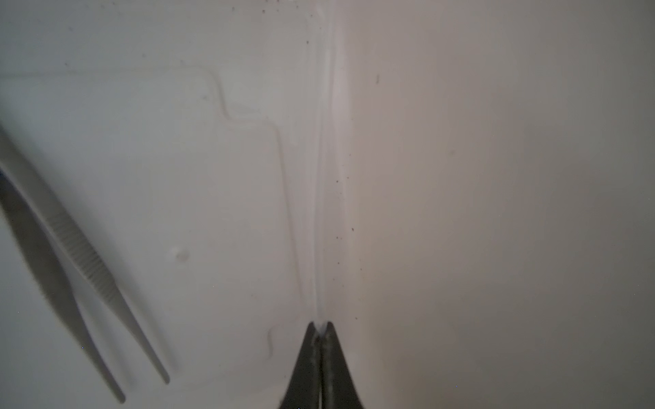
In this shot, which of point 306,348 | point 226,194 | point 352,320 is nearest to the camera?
point 306,348

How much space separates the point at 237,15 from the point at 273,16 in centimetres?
1.3

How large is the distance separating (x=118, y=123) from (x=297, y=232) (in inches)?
3.12

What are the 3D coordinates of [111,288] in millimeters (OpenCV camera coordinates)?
(-86, 33, 95)

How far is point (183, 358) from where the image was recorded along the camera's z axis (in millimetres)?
111

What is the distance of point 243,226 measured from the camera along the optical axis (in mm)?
104

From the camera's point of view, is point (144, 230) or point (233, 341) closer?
point (144, 230)

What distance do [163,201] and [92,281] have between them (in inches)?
1.61

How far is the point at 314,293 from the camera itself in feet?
0.408

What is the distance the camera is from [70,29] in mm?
73

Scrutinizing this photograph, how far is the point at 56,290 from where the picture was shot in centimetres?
8.8

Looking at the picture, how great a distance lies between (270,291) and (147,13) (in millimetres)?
114

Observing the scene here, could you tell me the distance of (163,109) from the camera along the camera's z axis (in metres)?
0.086

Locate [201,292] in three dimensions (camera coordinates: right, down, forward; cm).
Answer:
(-5.4, 3.8, 10.6)

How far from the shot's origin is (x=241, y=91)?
91mm

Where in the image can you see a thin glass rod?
[320, 212]

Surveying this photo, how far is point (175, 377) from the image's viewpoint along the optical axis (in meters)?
0.112
